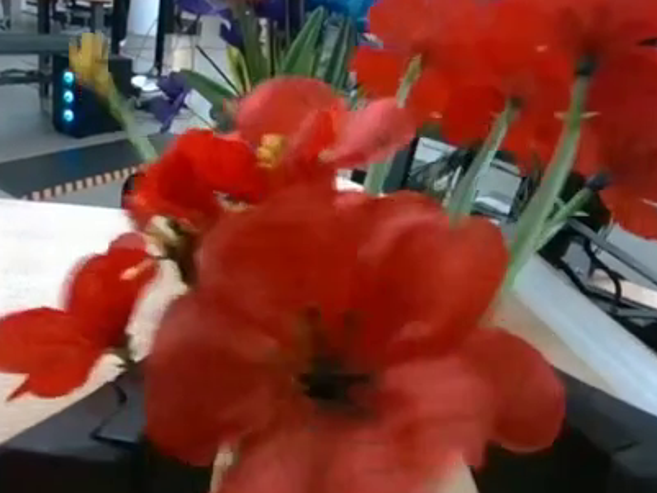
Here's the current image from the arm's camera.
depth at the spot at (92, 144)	10.5 feet
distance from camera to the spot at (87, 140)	10.6 feet
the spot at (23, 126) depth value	10.4 feet
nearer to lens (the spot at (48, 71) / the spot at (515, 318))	the spot at (515, 318)
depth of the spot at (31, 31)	10.6 feet
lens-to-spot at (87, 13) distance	11.5 feet
